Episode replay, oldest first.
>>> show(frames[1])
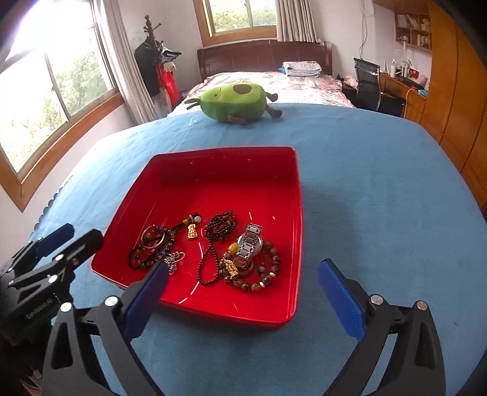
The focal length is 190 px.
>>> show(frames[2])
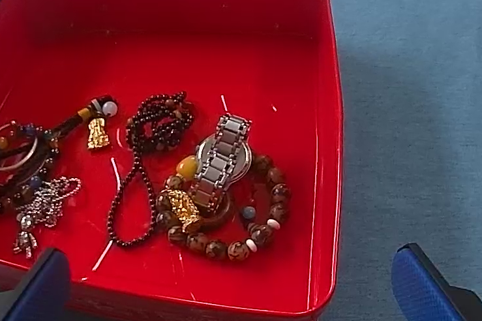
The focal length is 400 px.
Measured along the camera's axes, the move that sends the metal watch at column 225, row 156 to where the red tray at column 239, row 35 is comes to 1.0 centimetres right, 9.2 centimetres up and 9.7 centimetres forward.
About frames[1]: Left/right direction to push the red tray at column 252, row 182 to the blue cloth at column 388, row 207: right.
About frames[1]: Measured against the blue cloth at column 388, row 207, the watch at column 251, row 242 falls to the left in the image.
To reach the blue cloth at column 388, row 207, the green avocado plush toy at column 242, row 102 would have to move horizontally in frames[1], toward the right.
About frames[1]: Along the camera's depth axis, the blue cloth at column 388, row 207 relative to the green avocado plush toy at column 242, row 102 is closer.
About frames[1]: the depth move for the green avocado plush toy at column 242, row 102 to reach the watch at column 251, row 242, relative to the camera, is closer
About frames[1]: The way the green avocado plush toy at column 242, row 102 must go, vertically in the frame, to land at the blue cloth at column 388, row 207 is down.
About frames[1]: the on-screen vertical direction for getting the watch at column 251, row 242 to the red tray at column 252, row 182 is up
